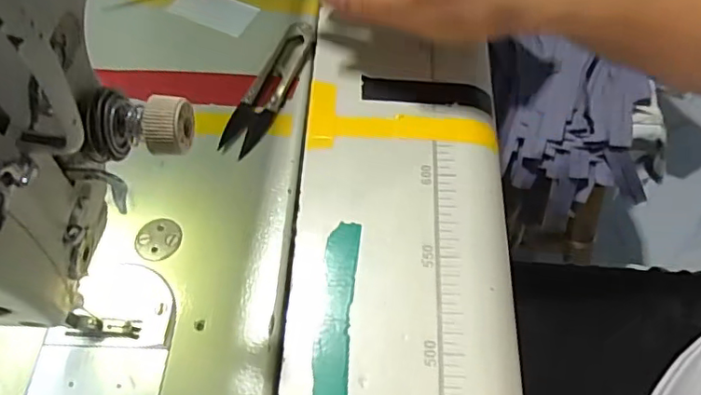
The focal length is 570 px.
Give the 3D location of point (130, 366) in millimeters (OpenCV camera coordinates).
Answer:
(-105, 81, 269)

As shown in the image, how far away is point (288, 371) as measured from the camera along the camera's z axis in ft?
0.868

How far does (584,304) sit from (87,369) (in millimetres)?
362

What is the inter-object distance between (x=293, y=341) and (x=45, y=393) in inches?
4.65

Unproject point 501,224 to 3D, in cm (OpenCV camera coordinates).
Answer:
(8.1, 1.4, 30.4)

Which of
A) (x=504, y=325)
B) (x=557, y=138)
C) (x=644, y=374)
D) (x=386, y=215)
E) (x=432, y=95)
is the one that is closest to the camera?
(x=504, y=325)

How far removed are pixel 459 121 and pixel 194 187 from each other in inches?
6.17

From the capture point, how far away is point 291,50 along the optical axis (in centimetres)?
36.3

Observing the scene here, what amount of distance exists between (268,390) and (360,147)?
143mm

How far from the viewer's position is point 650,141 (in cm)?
72.5

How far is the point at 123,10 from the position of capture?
1.318 ft

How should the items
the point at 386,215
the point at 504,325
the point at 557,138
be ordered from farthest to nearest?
the point at 557,138 > the point at 386,215 > the point at 504,325

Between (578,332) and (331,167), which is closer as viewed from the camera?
(331,167)

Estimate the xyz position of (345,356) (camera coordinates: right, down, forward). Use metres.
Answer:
(-0.002, 0.075, 0.267)

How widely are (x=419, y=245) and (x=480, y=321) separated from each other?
0.160ft

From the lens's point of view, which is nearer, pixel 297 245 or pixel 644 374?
pixel 297 245

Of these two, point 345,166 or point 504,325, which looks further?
point 345,166

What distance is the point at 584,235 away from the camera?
0.921 meters

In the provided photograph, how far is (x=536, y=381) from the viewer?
1.526ft

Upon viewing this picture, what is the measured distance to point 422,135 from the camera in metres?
0.329

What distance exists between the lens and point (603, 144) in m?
0.699

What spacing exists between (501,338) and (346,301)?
77mm

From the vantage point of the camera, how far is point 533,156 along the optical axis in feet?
2.316
